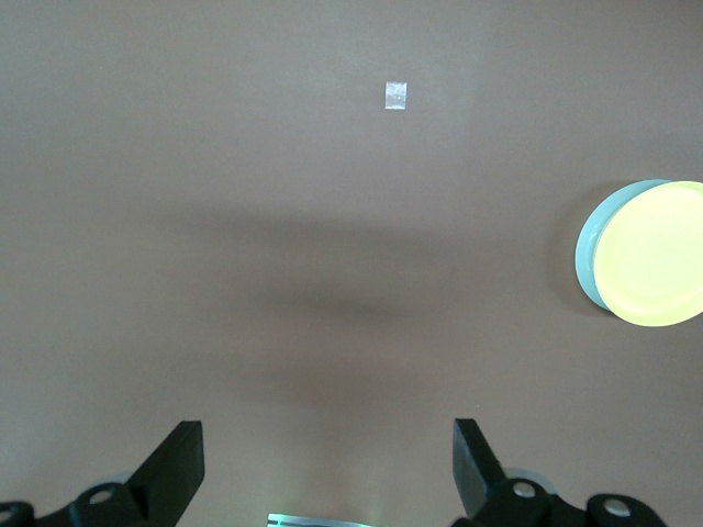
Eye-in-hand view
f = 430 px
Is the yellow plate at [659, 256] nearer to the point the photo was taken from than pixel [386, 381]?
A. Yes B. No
A
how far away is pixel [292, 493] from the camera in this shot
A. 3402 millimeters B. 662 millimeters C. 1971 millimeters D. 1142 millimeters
B
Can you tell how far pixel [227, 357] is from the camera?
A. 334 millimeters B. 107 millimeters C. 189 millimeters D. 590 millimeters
D
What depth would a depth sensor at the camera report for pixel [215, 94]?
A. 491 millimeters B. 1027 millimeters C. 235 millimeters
A
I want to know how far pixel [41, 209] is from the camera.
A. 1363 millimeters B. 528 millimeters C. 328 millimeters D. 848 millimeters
B
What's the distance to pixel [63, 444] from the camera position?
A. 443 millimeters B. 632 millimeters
B
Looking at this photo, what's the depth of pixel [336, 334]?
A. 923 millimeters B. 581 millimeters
B
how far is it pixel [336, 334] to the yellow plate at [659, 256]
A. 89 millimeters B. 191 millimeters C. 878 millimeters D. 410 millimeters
D
